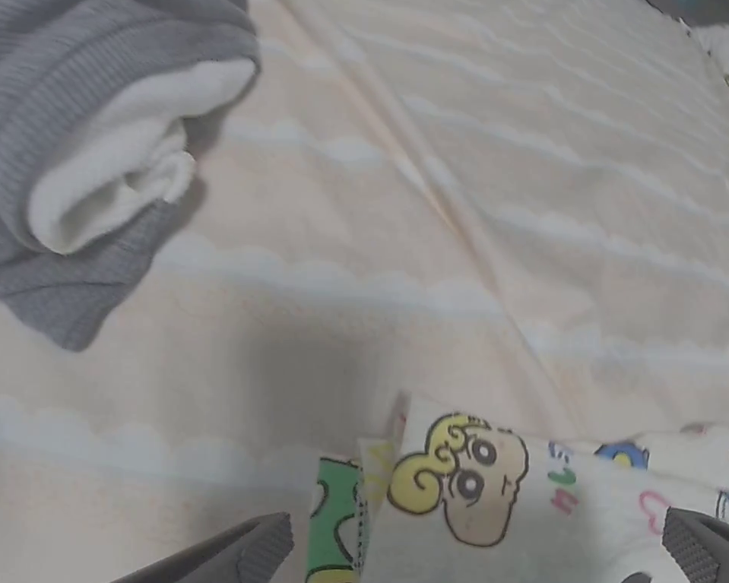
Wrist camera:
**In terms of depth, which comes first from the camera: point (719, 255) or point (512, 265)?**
point (512, 265)

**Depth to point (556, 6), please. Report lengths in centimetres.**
44

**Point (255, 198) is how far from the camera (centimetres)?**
18

